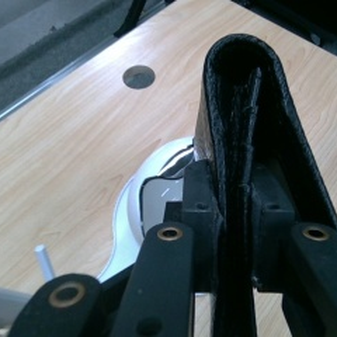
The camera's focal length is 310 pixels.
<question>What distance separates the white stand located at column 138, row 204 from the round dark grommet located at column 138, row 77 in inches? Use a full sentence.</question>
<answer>The white stand located at column 138, row 204 and the round dark grommet located at column 138, row 77 sit about 10.6 inches from each other.</answer>
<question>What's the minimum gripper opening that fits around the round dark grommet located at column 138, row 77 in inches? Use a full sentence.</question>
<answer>The round dark grommet located at column 138, row 77 has a width of 1.9 inches.</answer>
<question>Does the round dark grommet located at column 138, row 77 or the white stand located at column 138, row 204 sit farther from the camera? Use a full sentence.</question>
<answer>Comparing the white stand located at column 138, row 204 and the round dark grommet located at column 138, row 77, the more distant object is the round dark grommet.</answer>
